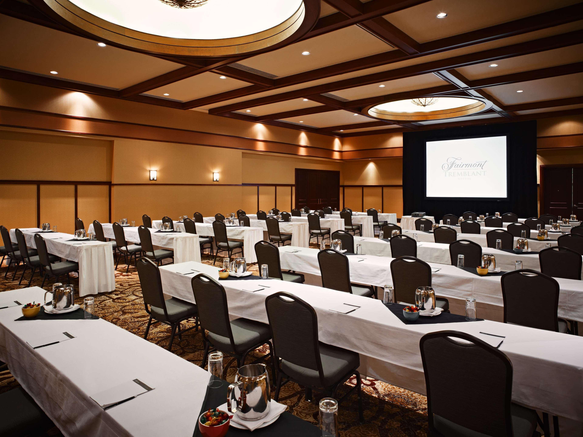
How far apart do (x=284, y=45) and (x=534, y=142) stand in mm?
10554

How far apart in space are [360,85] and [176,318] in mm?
6868

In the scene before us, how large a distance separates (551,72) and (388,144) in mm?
8995

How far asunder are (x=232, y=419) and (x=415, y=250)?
4688 mm

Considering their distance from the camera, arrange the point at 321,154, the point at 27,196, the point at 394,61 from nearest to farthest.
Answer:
the point at 394,61, the point at 27,196, the point at 321,154

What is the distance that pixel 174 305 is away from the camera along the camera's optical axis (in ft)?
12.9

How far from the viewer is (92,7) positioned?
5812 millimetres

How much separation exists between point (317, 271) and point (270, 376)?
2.14m

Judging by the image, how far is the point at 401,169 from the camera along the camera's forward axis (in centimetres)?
1797

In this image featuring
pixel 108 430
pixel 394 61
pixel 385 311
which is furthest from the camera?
pixel 394 61

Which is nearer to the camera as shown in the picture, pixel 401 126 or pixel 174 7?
pixel 174 7

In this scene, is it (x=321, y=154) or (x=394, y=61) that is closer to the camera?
(x=394, y=61)

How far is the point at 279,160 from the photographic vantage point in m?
16.4

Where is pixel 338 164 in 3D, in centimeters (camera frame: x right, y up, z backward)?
(243, 277, -1961)

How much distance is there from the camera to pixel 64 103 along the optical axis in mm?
9453

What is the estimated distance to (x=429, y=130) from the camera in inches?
592

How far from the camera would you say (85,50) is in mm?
7016

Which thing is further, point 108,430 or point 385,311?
point 385,311

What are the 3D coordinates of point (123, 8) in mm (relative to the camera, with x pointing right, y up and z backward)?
(-2632, 3283, -5996)

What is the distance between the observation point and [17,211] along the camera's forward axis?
928cm

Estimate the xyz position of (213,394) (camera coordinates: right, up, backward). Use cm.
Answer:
(-36, -82, -178)

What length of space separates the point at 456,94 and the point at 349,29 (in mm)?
5103

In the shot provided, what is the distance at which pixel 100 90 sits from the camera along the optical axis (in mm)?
9844
